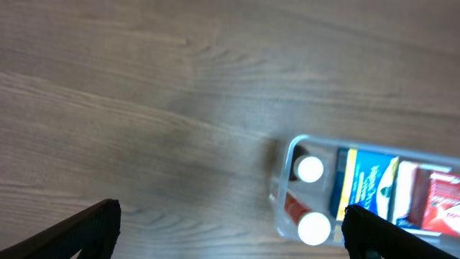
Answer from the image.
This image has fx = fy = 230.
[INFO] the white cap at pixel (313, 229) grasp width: 0.035 m
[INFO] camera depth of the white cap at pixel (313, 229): 0.245 m
